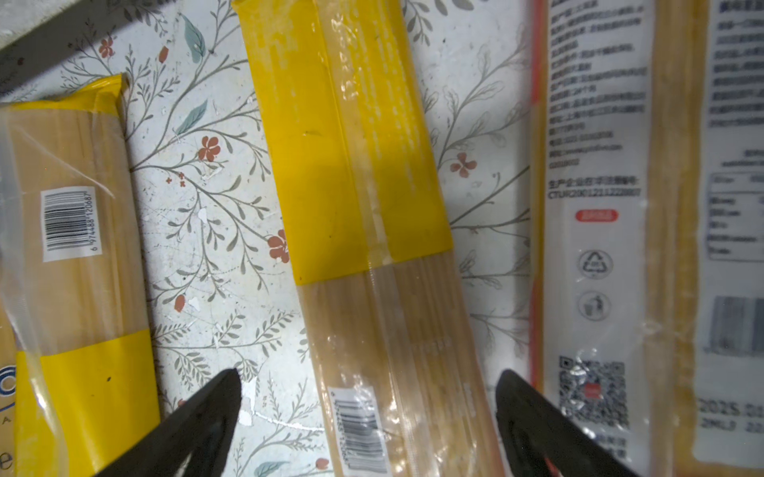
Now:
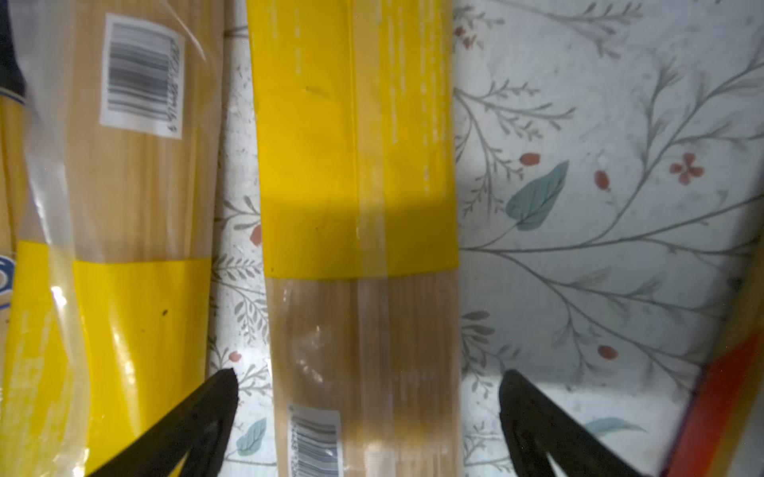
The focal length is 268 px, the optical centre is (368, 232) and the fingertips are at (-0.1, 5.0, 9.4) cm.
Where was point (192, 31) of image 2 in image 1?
[99, 181]
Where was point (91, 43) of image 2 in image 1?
[32, 212]
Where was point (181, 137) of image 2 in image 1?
[102, 252]
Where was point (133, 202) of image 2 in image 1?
[73, 306]
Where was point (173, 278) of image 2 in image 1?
[111, 352]
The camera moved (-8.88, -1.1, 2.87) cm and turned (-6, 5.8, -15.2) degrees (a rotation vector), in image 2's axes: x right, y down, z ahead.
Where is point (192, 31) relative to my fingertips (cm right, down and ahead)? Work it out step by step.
Same point in image 1: (99, 181)
Lens distortion: small
Without the rotation = (99, 181) rotated by (6, -5.8, 15.2) degrees = (56, 58)
Shift in x = 56 - 192 = -136 px
Pixels from centre = 56 - 368 = -312 px
Depth = (focal length × move right - pixels from centre × move ahead) / shift = (268 × (-8.88) - (-312) × 2.87) / (-136) = (-2379.84 - (-895.44)) / (-136) = -1484.4 / (-136) = 10.9 cm
Right of the camera ≈ -7.2 cm
Down from the camera ≈ -7.7 cm
From the fingertips = (right, down, depth) - fingertips = (-7.2, -7.7, 10.9) - (-0.1, 5.0, 9.4) = (-7.1, -12.7, 1.5) cm
Between the fingers? no
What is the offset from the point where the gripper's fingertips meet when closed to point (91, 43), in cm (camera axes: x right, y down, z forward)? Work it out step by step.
Same point in image 1: (32, 212)
Lens distortion: small
Without the rotation = (32, 212) rotated by (6, -5.8, 15.2) degrees = (-37, 70)
Shift in x = -37 - 91 = -128 px
Pixels from centre = -37 - 368 = -405 px
Depth = (focal length × move right - pixels from centre × move ahead) / shift = (268 × (-8.88) - (-405) × 2.87) / (-128) = (-2379.84 - (-1162.35)) / (-128) = -1217.49 / (-128) = 9.5 cm
Right of the camera ≈ -9.9 cm
Down from the camera ≈ -6.4 cm
From the fingertips = (right, down, depth) - fingertips = (-9.9, -6.4, 9.5) - (-0.1, 5.0, 9.4) = (-9.8, -11.4, 0.1) cm
Between the fingers? no
